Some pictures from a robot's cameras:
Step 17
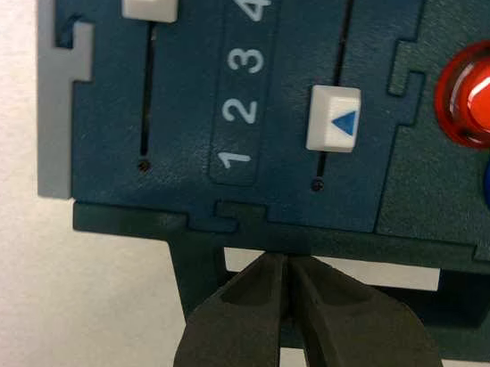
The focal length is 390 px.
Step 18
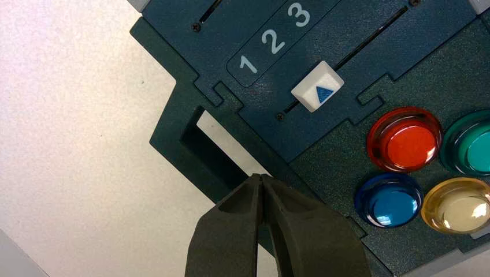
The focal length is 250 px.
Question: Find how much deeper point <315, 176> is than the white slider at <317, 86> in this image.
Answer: approx. 3cm

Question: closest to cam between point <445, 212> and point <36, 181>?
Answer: point <445, 212>

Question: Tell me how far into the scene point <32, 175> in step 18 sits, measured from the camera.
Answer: approx. 26cm

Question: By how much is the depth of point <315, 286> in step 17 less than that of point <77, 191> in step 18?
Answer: 16cm

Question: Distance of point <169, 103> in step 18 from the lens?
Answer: approx. 12cm

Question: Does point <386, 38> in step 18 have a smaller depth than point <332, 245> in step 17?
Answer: yes

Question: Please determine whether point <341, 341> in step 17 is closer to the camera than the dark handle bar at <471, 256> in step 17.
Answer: yes

